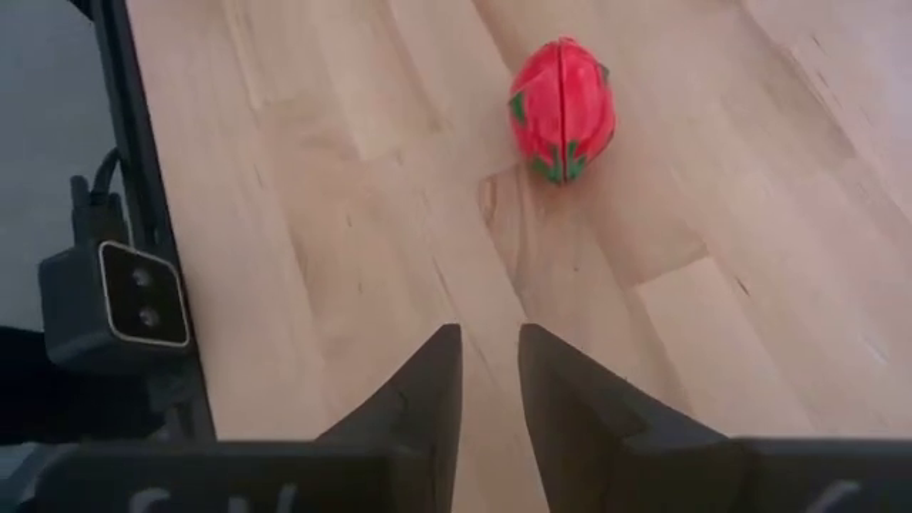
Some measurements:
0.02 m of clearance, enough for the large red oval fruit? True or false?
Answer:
False.
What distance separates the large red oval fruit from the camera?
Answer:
0.195 m.
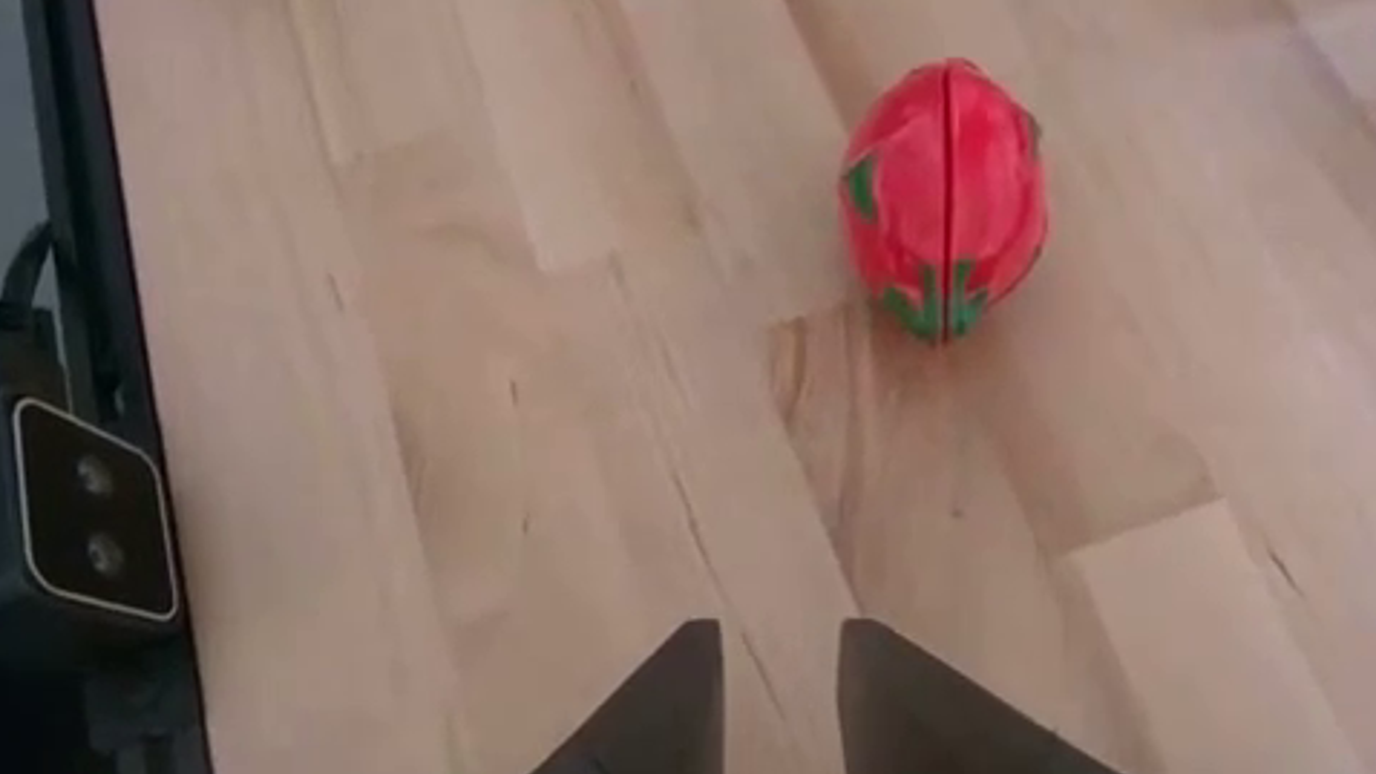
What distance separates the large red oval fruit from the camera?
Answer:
0.201 m.
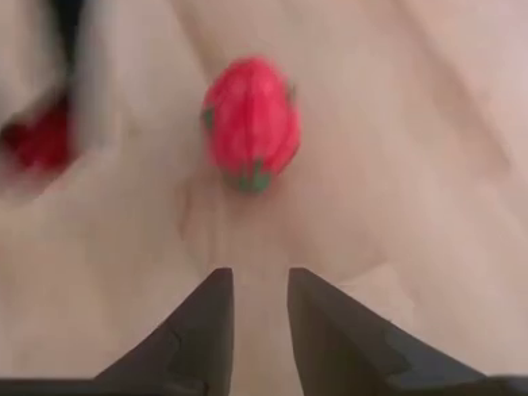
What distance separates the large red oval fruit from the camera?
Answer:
0.195 m.
